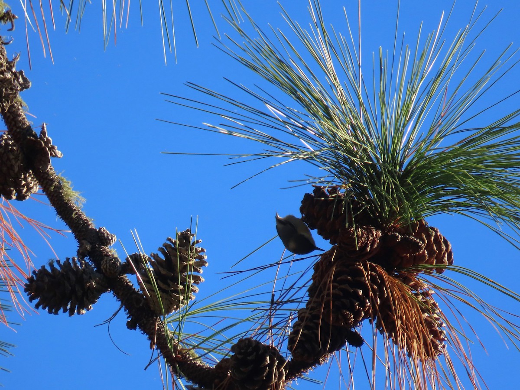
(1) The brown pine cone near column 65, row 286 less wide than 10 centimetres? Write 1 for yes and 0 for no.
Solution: 1
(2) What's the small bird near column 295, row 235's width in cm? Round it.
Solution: A gripper closing on the small bird near column 295, row 235 needs an opening of about 4 centimetres.
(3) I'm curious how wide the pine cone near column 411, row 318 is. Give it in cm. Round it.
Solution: A grasp on the pine cone near column 411, row 318 requires a jaw opening of about 8 centimetres.
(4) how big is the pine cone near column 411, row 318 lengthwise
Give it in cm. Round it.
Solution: A ruler laid along the pine cone near column 411, row 318 would read about 12 centimetres.
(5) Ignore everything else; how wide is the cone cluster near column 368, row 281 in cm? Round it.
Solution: The real width of the cone cluster near column 368, row 281 is roughly 22 centimetres.
